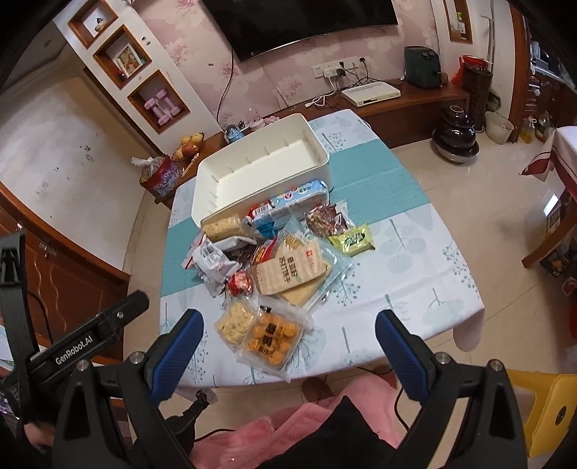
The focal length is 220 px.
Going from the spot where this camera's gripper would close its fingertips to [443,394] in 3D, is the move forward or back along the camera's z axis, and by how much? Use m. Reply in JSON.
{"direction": "back", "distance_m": 0.082}

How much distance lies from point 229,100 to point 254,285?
1367mm

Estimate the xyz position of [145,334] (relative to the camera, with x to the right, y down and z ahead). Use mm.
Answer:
(-1107, 663, 1346)

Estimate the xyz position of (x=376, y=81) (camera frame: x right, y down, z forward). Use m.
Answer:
(0.613, -1.177, 1.132)

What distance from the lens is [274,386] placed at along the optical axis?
0.897 meters

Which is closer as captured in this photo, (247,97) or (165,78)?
(165,78)

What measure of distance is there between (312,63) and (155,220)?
2.024 m

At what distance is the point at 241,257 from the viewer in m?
0.433

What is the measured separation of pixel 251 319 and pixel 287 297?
7.3cm

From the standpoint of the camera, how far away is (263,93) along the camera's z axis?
1202 millimetres

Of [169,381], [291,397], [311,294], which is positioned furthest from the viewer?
[291,397]

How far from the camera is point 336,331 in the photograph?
32.2cm

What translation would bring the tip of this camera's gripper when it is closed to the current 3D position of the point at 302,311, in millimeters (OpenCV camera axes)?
(20, 60, 204)

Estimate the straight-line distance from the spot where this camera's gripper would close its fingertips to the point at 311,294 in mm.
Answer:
225

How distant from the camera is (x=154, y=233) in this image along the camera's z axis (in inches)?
74.43

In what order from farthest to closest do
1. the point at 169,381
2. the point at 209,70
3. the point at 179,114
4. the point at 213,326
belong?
the point at 179,114
the point at 209,70
the point at 213,326
the point at 169,381

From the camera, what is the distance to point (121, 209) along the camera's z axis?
73.79 inches

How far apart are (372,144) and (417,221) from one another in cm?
24.2

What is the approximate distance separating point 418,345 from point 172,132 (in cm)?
163.2

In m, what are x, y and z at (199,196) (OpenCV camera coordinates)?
(-0.218, -0.126, 0.498)

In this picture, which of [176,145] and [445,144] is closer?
[445,144]

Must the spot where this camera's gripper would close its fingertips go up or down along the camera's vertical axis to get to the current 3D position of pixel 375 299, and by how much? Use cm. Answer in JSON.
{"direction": "down", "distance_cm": 4.3}

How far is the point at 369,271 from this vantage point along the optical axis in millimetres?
346

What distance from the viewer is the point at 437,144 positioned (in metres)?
1.082

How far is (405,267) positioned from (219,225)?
35.2 centimetres

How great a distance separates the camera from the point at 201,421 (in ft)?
2.939
